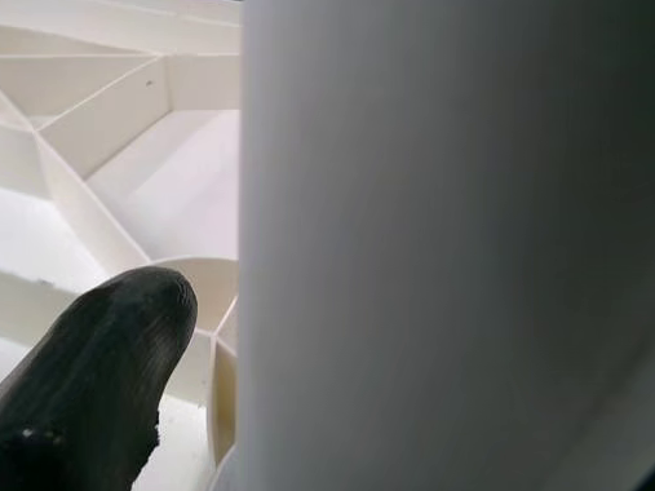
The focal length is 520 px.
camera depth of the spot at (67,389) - 2.3 inches
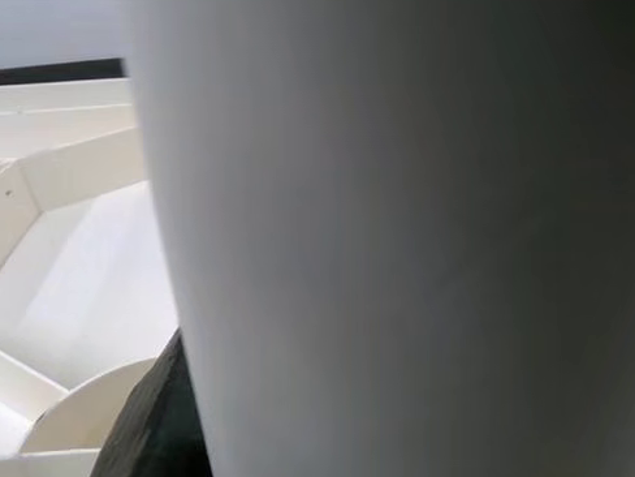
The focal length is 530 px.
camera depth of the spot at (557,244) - 1.8 inches
